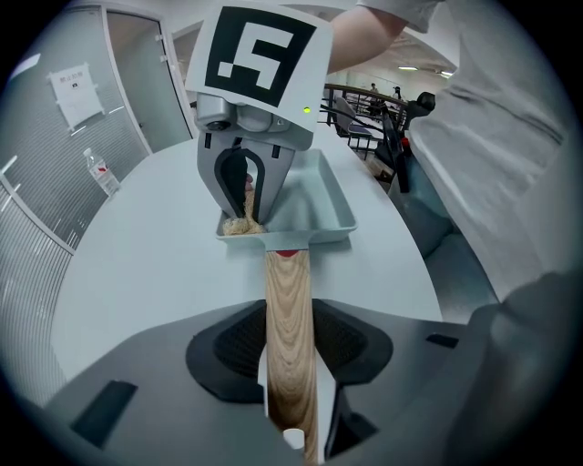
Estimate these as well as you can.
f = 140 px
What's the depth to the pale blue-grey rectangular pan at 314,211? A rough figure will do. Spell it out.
Twenty centimetres.
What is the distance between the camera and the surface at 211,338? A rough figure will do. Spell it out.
Five centimetres.
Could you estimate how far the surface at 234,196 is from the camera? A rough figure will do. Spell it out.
Fifteen centimetres.
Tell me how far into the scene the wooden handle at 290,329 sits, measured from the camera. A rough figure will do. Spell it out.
Nine centimetres.
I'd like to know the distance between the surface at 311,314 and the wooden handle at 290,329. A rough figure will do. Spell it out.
Two centimetres.
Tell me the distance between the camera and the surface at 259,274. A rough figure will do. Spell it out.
Fifteen centimetres.
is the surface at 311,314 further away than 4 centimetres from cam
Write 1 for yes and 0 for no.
1
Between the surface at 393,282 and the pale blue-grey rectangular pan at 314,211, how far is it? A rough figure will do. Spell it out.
Fifteen centimetres.
